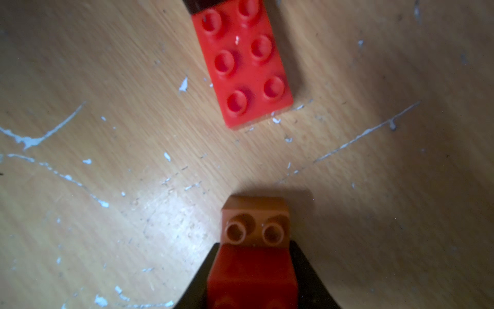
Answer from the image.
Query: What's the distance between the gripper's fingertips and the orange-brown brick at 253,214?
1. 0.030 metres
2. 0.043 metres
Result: 1. 0.030 metres
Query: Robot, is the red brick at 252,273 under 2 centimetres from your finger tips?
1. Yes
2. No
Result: 2. No
